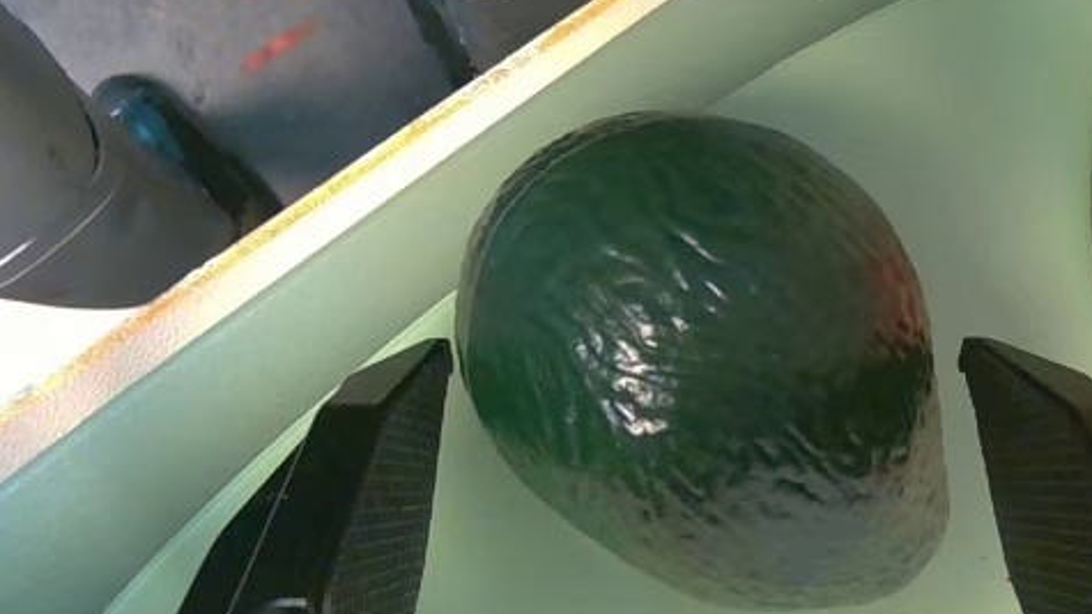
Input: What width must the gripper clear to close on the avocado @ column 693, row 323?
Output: Roughly 0.062 m
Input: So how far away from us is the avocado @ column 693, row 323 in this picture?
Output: Roughly 0.103 m
